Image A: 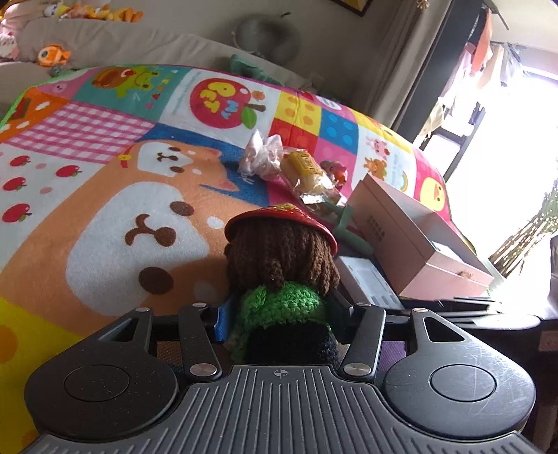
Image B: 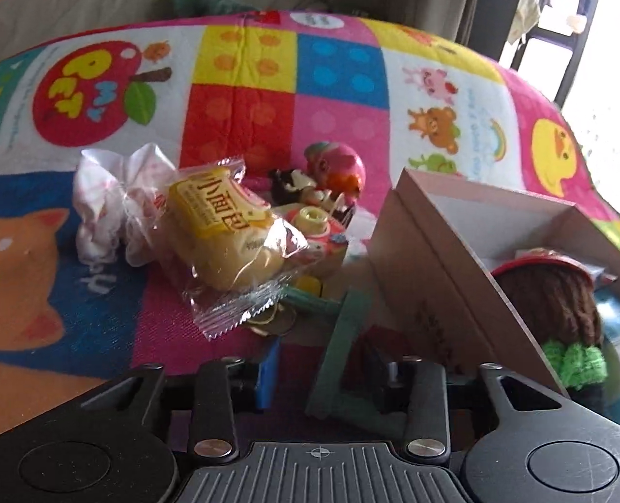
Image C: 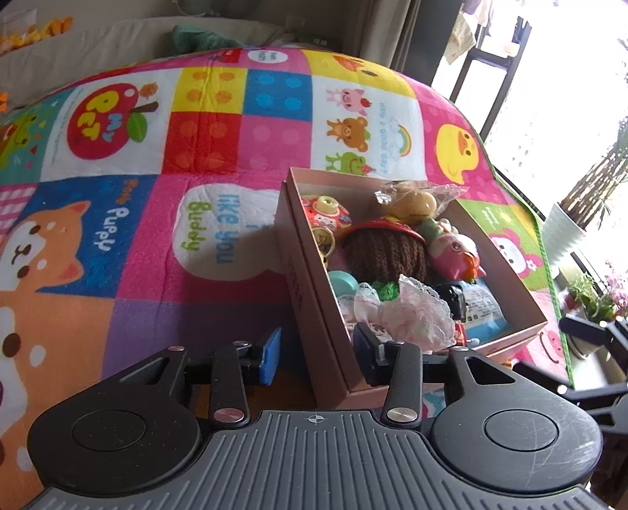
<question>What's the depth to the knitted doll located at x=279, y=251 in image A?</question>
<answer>Approx. 0.129 m</answer>
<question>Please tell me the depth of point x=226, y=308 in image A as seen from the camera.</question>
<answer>Approx. 0.106 m</answer>
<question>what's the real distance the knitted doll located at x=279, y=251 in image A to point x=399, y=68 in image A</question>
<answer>Approx. 1.055 m</answer>
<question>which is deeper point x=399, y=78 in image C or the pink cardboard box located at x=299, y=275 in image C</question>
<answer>Point x=399, y=78 in image C</answer>
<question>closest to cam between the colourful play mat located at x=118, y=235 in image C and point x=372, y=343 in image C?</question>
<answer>Point x=372, y=343 in image C</answer>
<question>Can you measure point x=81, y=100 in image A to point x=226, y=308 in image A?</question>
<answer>Approx. 0.490 m</answer>
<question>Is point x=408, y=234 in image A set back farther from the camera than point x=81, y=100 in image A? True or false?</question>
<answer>False</answer>
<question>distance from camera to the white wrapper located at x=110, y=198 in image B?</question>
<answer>Approx. 0.173 m</answer>
